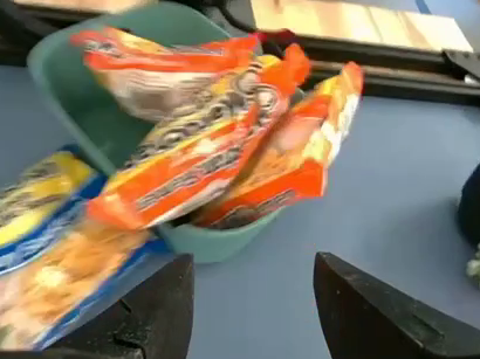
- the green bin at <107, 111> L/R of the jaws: left
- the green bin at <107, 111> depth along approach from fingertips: 250 mm
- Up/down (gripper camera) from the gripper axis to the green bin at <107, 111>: up
